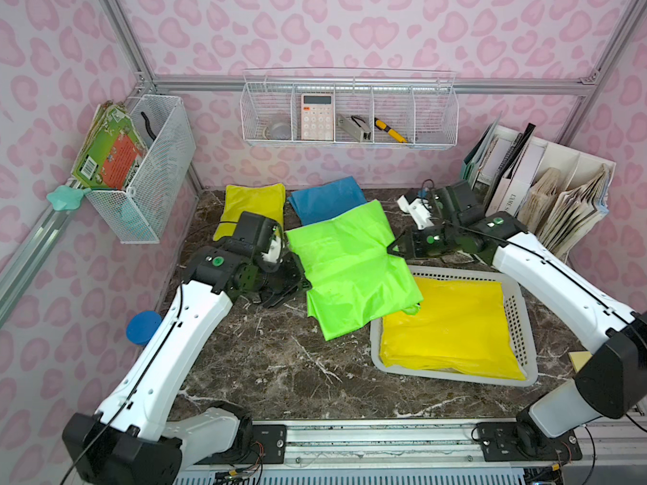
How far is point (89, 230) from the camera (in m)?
0.783
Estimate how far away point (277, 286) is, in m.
0.631
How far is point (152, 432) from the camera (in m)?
0.398
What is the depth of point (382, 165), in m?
1.211
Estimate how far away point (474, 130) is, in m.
1.104
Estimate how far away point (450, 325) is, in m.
0.831
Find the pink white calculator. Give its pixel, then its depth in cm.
(317, 107), 96.6 cm
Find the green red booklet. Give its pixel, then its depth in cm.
(113, 147), 74.8 cm
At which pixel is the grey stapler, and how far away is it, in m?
(360, 130), 0.908 m
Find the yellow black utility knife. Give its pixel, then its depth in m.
(380, 123), 1.011 m
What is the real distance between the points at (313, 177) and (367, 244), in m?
0.527
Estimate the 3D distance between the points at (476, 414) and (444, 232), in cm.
43.9
